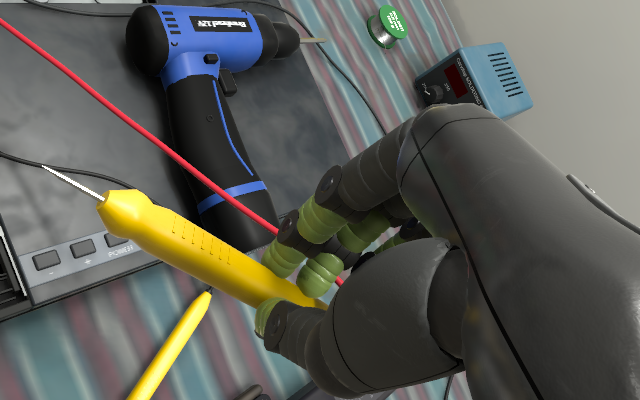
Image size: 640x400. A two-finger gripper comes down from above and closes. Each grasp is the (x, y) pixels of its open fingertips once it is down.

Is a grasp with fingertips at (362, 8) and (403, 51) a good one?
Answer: Yes

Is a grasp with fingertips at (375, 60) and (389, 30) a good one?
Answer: No

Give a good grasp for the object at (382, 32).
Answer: [[367, 9], [398, 51]]

